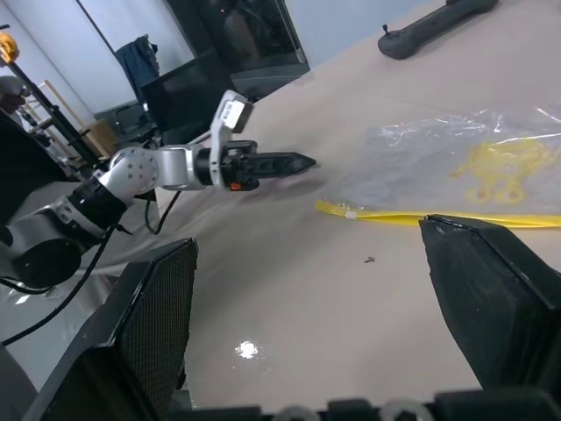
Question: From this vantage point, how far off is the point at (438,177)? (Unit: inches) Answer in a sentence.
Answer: The point at (438,177) is at a depth of 12.9 in.

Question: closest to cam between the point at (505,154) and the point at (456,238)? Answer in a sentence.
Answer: Of the point at (505,154) and the point at (456,238), the lower depth value goes to the point at (456,238).

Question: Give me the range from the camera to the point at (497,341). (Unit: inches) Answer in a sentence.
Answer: From the lens, the point at (497,341) is about 2.6 in away.

